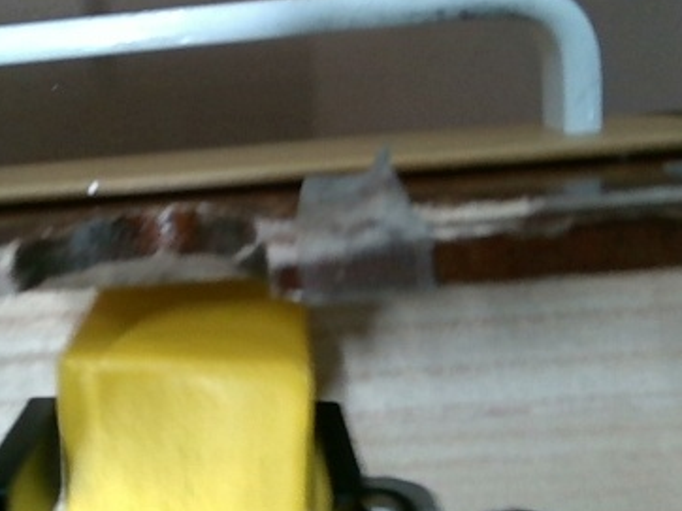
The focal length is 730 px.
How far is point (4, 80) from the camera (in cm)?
29.4
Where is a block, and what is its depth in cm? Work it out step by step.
Location: (185, 436)
Opposite edges: (61, 432), (313, 432)
Span in the image = 313 − 61 = 252 px
Physical span ≈ 4.9 cm
Distance = focal length × physical span / span in the image = 730 × 4.9 / 252 = 14.2 cm
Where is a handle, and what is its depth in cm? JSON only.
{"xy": [193, 23], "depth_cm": 14.0}
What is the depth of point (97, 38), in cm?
14.1
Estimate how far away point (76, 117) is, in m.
0.297
